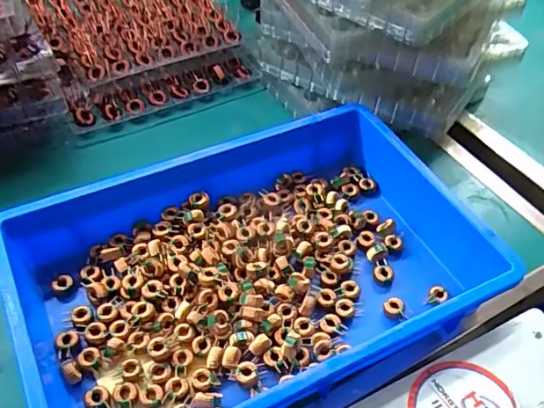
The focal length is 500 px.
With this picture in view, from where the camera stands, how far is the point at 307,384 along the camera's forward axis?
0.375m

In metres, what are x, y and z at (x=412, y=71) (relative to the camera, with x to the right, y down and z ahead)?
(0.176, -0.164, 0.636)

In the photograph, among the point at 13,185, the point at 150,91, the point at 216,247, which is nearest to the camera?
the point at 216,247

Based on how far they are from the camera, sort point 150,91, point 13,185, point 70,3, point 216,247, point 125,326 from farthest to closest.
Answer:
point 70,3
point 150,91
point 13,185
point 216,247
point 125,326

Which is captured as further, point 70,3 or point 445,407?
point 70,3

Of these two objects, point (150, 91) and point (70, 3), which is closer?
point (150, 91)

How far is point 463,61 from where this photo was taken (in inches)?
24.18

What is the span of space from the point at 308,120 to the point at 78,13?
17.16 inches

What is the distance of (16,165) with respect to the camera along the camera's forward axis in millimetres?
628

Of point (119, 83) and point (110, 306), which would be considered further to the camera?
point (119, 83)

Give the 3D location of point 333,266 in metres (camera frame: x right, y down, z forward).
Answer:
(0.065, 0.067, 0.522)

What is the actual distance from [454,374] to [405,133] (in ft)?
1.188

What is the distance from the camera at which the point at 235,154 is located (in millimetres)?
567

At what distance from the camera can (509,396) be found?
1.343 feet

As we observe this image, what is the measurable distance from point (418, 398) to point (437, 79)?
40.2cm

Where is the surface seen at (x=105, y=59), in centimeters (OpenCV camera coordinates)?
(-22.8, -19.7, 71.3)

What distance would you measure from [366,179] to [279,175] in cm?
10.6

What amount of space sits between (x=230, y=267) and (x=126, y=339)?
0.409 ft

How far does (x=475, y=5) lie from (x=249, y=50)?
0.313 m

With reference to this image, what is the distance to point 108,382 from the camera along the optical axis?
44.0 cm

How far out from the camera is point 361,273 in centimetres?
53.2

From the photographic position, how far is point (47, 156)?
0.655 metres

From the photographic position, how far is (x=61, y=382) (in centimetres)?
43.5
